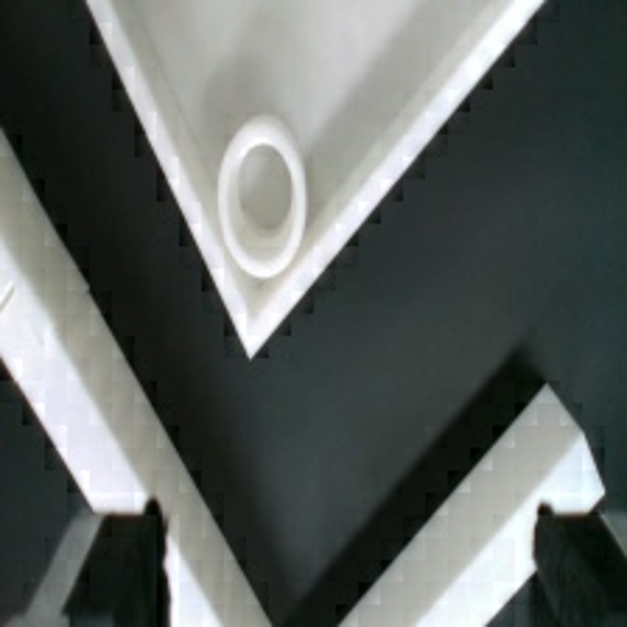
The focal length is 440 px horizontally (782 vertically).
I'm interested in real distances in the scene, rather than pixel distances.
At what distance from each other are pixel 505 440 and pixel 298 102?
0.130 meters

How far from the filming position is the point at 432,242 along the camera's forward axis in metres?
0.197

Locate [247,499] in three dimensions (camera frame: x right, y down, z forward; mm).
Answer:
(-34, 53, 216)

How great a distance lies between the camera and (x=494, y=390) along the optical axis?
0.211 meters

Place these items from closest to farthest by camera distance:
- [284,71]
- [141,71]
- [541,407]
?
[141,71] < [284,71] < [541,407]

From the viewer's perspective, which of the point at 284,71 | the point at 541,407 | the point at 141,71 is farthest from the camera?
the point at 541,407

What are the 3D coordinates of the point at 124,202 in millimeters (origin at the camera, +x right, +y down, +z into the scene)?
(-83, -25, 190)

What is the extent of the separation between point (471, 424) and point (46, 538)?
0.209m

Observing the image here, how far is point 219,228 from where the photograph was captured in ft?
0.592

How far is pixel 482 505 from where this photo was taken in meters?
0.202

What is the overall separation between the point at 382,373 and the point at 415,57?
8.0cm

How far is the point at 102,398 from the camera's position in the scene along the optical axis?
0.182 metres

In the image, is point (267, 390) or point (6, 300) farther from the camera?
point (267, 390)

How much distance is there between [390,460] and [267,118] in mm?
109

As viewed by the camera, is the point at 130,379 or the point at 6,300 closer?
the point at 6,300

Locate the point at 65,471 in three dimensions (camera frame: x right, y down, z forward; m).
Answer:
(-0.119, 0.043, 0.210)

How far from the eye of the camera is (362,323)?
0.203 m

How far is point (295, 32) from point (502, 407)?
0.136m

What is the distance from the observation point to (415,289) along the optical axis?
0.201 metres

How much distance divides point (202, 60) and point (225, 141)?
0.020 meters

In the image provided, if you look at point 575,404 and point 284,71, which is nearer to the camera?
point 284,71

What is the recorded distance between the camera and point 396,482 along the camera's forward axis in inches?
8.55

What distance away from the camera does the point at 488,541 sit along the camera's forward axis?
192 mm
